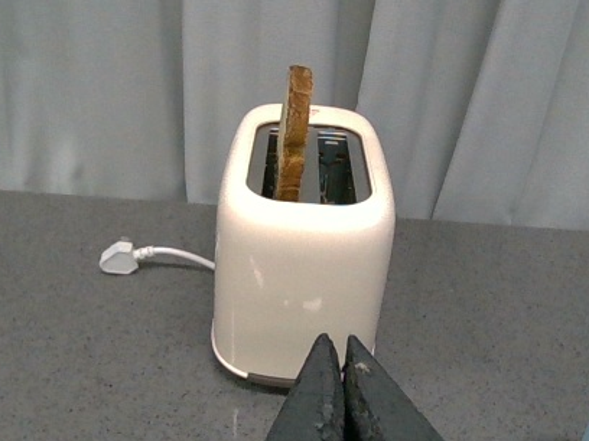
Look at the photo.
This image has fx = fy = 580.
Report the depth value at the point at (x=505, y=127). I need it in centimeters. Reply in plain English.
The z-distance from the camera to the point at (x=505, y=127) is 65.0 centimeters.

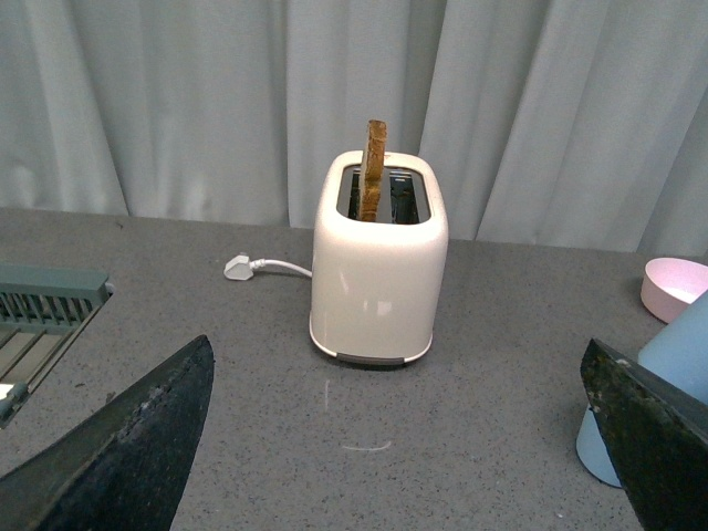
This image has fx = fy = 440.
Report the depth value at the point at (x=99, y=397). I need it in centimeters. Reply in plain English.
The z-distance from the camera to the point at (x=99, y=397) is 42.3 centimeters.

